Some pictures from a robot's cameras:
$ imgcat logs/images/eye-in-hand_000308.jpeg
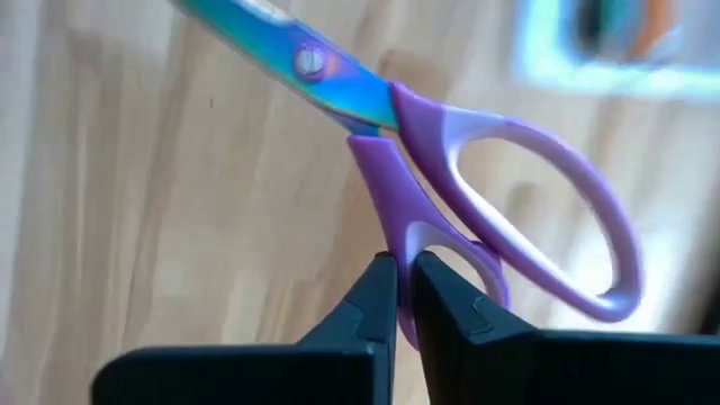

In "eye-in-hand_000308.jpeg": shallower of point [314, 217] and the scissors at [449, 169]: scissors at [449, 169]
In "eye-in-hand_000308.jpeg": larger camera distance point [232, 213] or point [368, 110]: point [232, 213]
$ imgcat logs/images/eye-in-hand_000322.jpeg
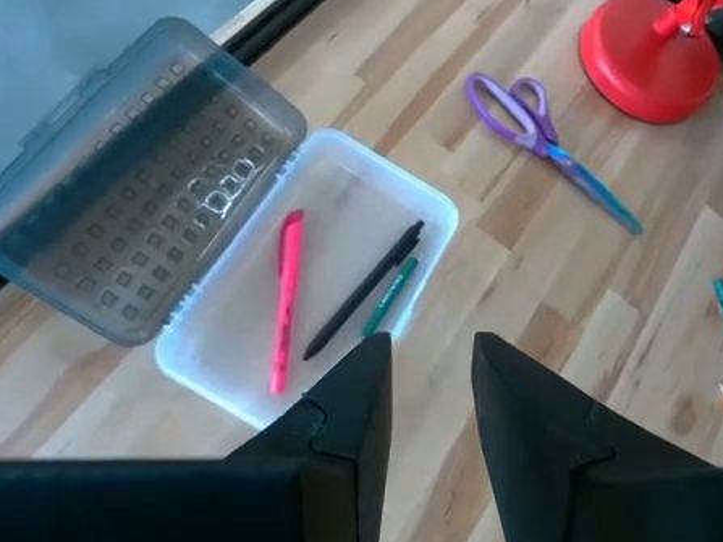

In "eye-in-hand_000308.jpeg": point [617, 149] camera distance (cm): 21
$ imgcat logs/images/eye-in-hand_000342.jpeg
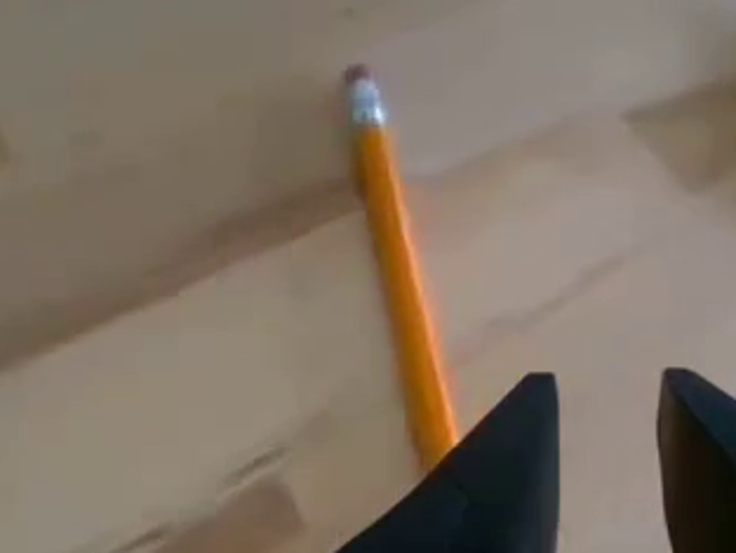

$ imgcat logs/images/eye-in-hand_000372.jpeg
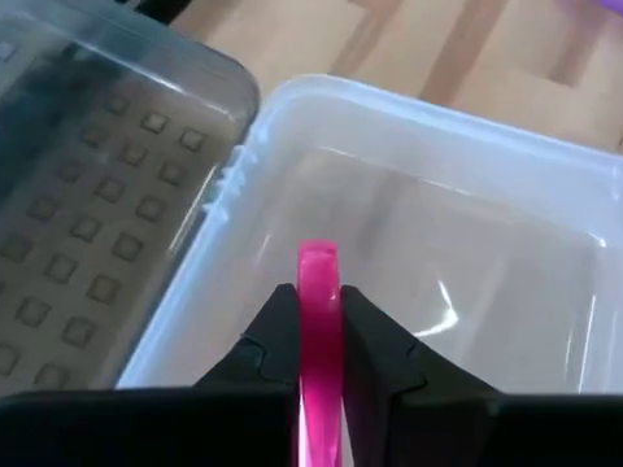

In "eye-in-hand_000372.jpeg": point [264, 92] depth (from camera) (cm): 20
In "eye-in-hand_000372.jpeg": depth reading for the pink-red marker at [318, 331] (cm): 9
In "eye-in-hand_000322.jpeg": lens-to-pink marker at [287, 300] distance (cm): 39
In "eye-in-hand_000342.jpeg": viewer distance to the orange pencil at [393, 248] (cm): 18
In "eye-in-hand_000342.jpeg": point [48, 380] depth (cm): 16
